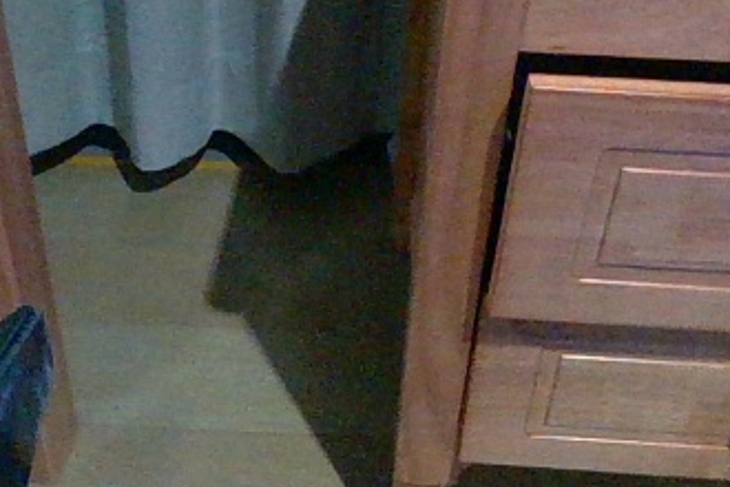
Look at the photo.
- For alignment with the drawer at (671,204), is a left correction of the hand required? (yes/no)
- No
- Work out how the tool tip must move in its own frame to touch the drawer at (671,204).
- Right 17.1 centimeters / down 17.4 centimeters / forward 30.0 centimeters
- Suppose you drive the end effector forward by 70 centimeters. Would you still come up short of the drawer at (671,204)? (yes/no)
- No
